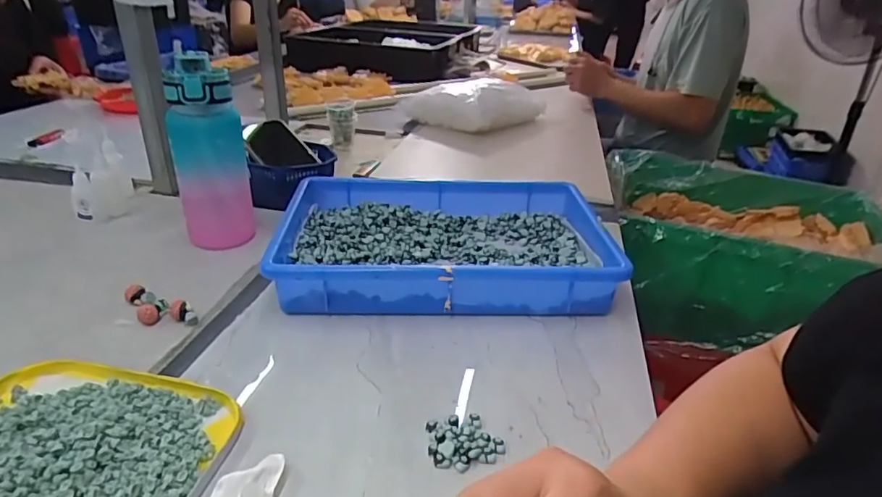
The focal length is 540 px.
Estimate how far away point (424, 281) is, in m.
0.594
